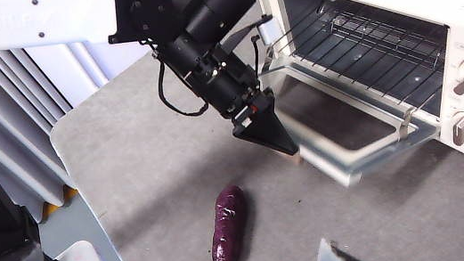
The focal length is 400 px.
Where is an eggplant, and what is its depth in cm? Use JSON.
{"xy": [225, 242], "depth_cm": 52.7}
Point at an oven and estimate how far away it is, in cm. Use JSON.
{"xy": [375, 53], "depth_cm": 61.8}
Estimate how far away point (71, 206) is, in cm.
185.3
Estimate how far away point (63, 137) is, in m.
0.86
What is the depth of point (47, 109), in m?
1.56
